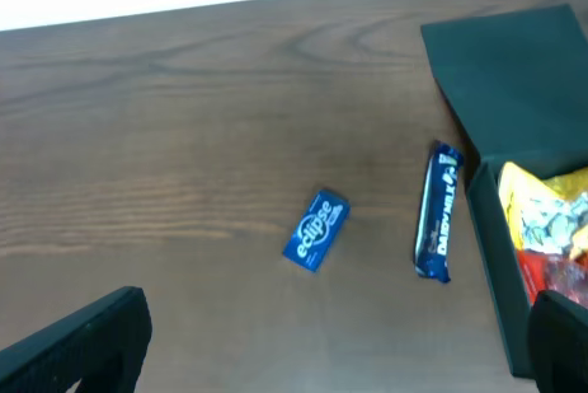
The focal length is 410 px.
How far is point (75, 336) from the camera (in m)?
0.071
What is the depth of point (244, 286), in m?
0.426
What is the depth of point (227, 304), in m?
0.419
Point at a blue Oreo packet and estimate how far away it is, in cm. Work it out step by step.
Pixel: (313, 235)
Opposite edges: (298, 264), (336, 196)
Span in the image = sqrt((336 - 298)^2 + (264 - 196)^2) = 78 px
True span ≈ 7.9 cm
Distance = focal length * true span / span in the image = 410 * 7.9 / 78 = 41.5 cm
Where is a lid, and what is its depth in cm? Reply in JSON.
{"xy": [539, 94], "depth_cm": 45.3}
